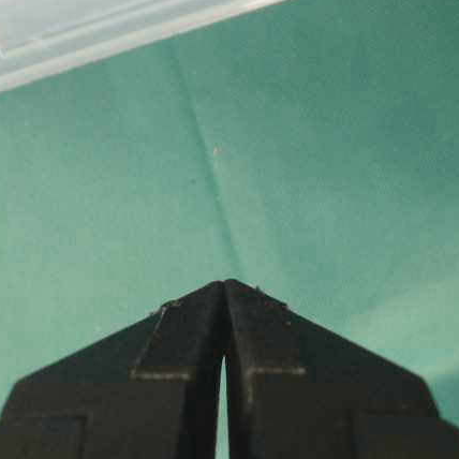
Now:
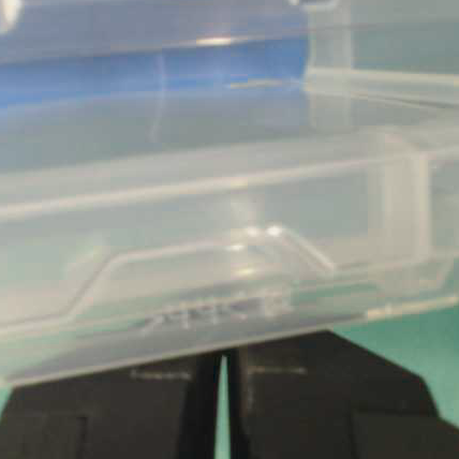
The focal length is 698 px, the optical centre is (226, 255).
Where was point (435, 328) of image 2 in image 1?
out of view
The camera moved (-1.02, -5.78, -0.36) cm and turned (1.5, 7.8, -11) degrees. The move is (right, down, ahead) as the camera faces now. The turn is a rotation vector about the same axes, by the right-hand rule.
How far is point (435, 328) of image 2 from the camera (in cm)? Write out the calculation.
Same point in image 1: out of view, so can't triangulate
Estimated depth ≈ 29.9 cm
